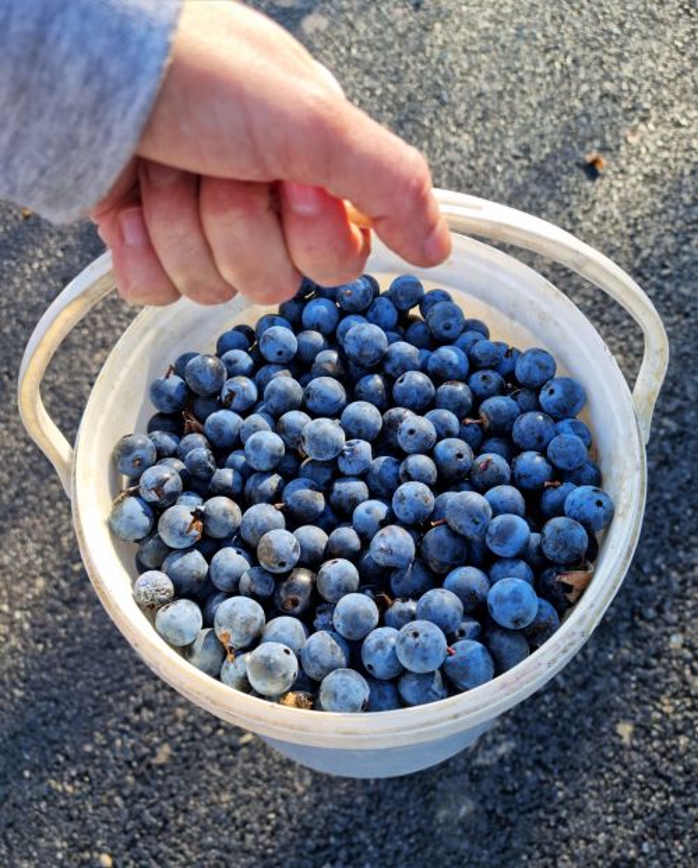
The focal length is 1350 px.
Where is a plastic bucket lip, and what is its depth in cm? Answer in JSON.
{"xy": [381, 720], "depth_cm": 39.6}
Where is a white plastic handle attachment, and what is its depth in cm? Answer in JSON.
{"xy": [454, 212], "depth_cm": 41.4}
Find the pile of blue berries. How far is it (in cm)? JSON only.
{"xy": [360, 501], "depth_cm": 45.7}
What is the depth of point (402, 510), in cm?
44.5
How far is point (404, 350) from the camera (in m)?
0.48
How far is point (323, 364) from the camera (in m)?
0.48
